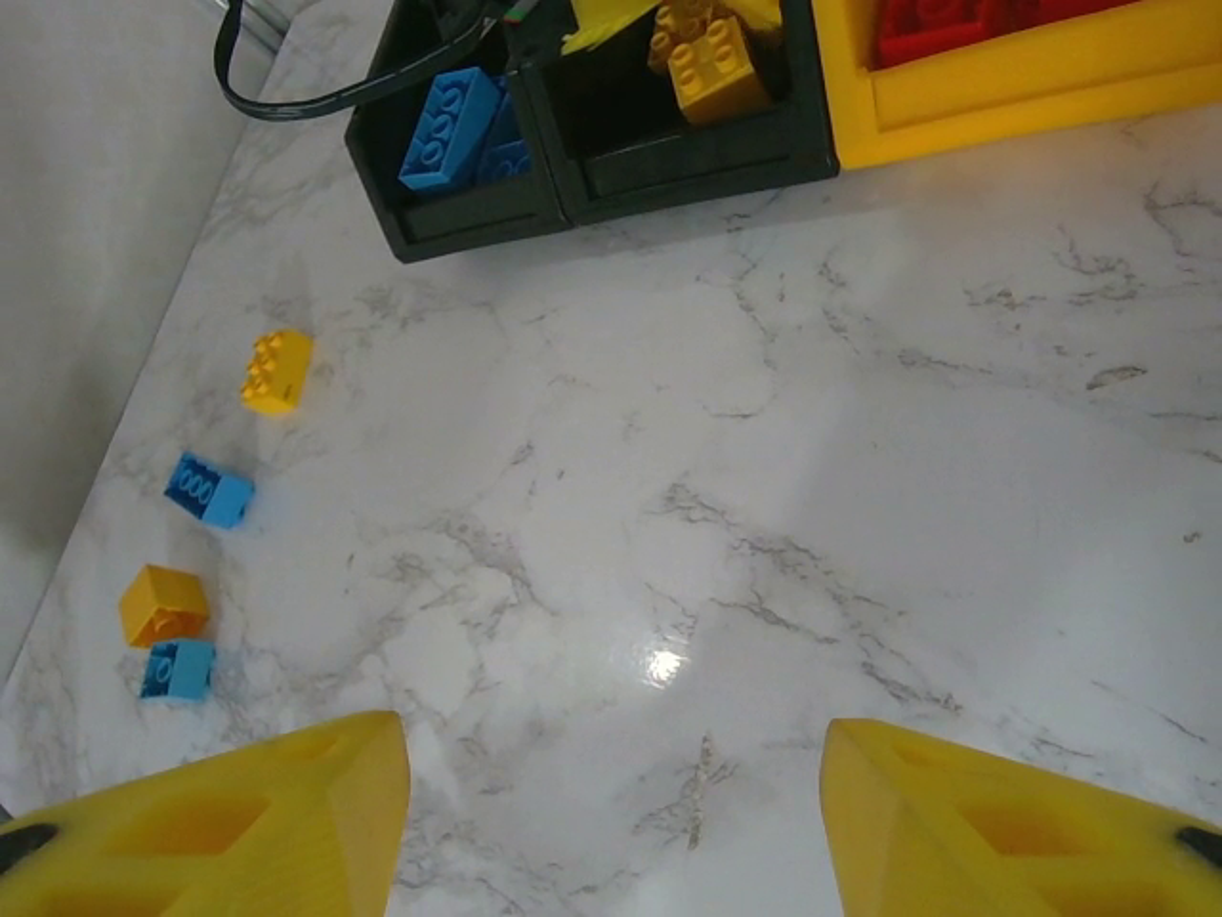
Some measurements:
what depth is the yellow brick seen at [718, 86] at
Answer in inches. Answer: I'd estimate 12 inches.
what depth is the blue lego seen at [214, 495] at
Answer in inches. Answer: I'd estimate 17 inches.
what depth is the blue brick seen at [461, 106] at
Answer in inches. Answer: I'd estimate 15 inches.
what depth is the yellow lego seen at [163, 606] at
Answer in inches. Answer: I'd estimate 17 inches.
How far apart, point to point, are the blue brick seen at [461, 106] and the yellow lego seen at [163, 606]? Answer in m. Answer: It's about 0.32 meters.
